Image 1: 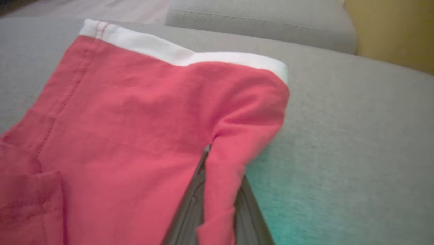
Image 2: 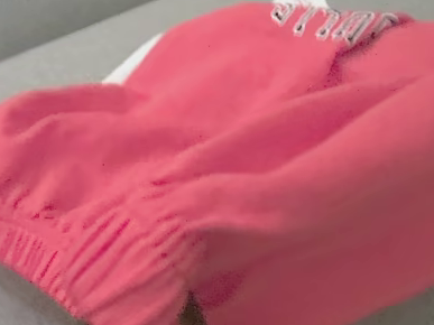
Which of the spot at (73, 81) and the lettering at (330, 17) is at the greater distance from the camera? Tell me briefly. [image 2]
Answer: the spot at (73, 81)
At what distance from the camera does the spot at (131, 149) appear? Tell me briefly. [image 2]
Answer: Somewhere near 7.9 inches.
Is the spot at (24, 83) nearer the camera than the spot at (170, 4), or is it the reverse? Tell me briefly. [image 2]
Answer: That's the spot at (24, 83).
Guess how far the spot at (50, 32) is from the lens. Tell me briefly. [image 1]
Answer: I'd estimate 10.5 inches.
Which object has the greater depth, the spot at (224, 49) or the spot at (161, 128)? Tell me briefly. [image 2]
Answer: That would be the spot at (224, 49).
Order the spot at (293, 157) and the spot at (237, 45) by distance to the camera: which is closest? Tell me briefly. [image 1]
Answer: The spot at (293, 157), it seems.
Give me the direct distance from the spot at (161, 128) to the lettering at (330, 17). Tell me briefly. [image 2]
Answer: Approximately 4.3 inches.
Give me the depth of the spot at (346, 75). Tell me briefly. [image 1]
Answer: I'd estimate 8.3 inches.
